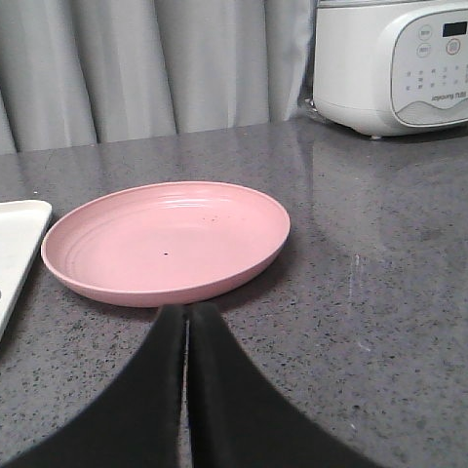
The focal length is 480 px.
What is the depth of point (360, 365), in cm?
27.0
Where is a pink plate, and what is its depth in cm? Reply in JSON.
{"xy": [175, 243], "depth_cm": 41.2}
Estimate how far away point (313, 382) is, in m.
0.26
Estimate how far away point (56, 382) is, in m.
0.28
